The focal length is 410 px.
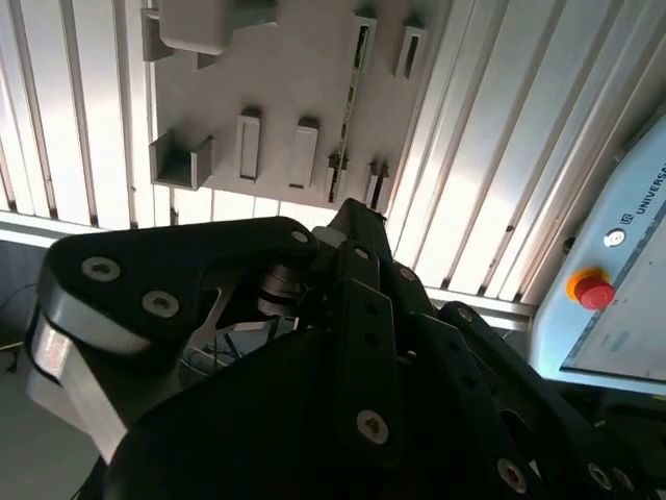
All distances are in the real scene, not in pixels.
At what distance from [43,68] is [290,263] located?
0.348 metres

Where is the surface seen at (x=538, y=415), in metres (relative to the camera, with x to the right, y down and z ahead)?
(0.050, 0.041, 0.098)

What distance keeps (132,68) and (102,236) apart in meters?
0.306

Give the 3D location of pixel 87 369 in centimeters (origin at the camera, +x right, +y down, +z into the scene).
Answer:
(-4.1, 2.1, 6.9)

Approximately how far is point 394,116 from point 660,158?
0.204 meters

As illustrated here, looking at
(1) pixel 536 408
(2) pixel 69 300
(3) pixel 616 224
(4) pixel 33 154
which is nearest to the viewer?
(2) pixel 69 300

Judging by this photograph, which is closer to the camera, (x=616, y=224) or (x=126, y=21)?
(x=126, y=21)

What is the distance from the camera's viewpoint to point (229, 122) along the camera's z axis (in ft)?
1.118

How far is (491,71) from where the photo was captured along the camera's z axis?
317mm

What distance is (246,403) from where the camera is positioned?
6.8cm

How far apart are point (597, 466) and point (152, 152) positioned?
0.326 metres

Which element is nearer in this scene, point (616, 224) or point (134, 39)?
point (134, 39)

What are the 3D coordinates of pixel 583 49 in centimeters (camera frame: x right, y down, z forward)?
(18.9, -14.8, 30.7)

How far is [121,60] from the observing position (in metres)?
0.326

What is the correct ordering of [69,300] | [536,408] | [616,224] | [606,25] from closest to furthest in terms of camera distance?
[69,300], [536,408], [606,25], [616,224]

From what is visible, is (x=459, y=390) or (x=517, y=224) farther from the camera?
(x=517, y=224)

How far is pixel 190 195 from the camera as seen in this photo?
0.386m

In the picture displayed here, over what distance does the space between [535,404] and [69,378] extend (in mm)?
102

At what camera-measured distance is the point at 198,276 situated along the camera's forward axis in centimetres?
8.6

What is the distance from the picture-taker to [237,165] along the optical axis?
0.349 metres

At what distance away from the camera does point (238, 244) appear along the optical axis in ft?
0.334

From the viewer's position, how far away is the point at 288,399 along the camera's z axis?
0.237 feet

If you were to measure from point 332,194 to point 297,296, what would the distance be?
0.241 metres
